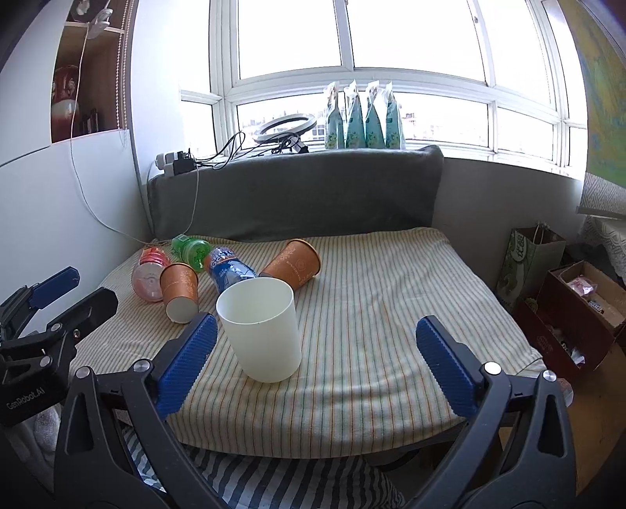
<question>Which one's nearer, the surface at (262, 250) or the bottles near (150, 282)?</question>
<answer>the bottles near (150, 282)</answer>
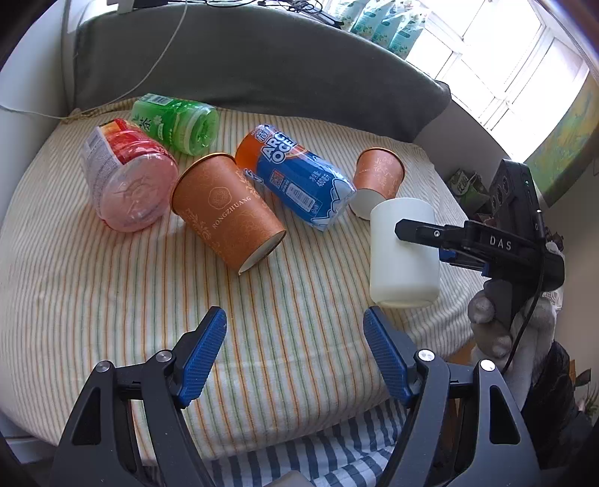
<question>Which one's nearer, the green bottle near (176, 121) or the red bottle near (127, 176)?</question>
<answer>the red bottle</answer>
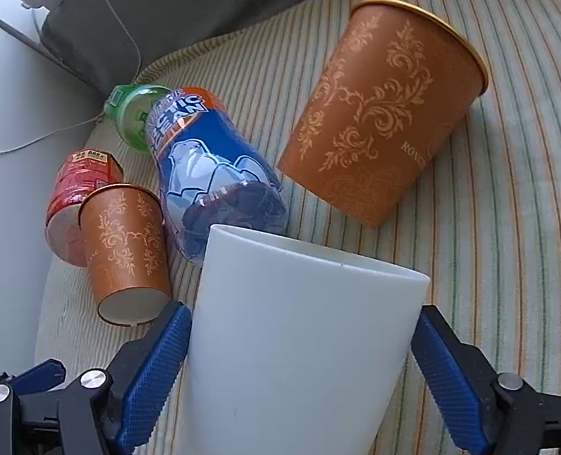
<question>Which one's nearer, the surface at (310, 170) or the white cup near (295, 371)?</question>
<answer>the white cup near (295, 371)</answer>
